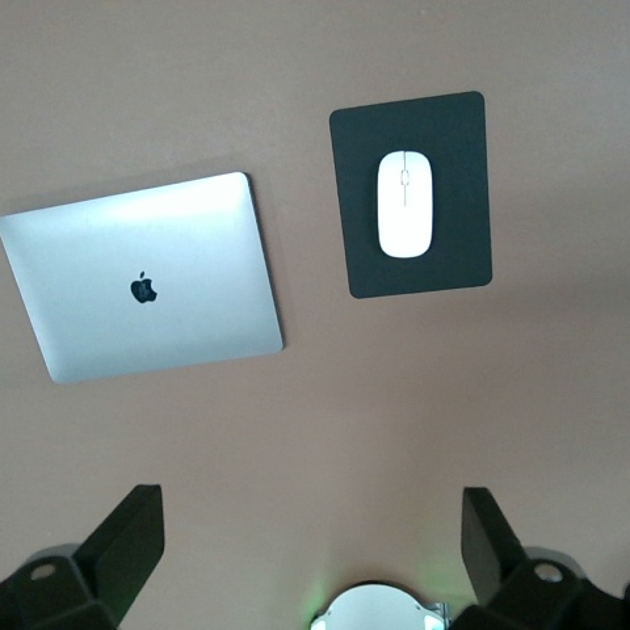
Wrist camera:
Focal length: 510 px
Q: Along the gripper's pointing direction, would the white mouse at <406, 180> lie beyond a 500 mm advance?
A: no
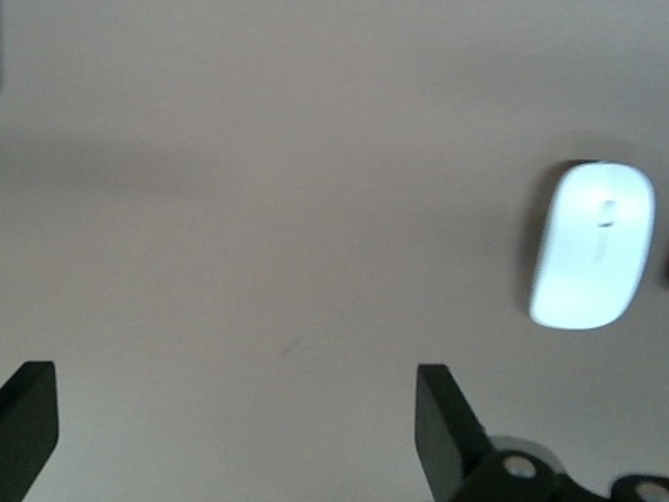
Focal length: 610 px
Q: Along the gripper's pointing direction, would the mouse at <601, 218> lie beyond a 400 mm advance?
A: no
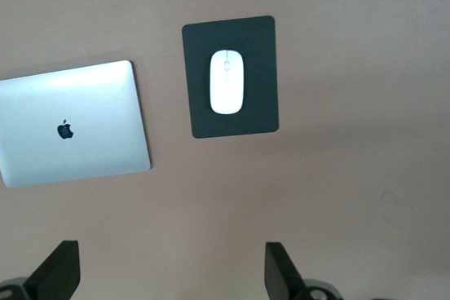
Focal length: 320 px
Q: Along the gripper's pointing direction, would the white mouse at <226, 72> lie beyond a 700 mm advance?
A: no
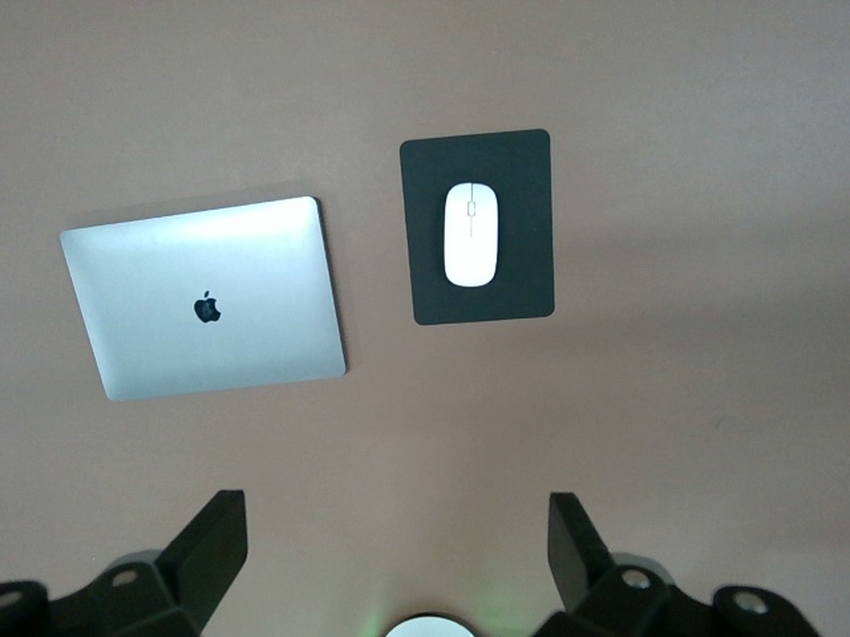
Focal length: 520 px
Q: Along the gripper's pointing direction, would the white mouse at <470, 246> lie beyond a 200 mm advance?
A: yes
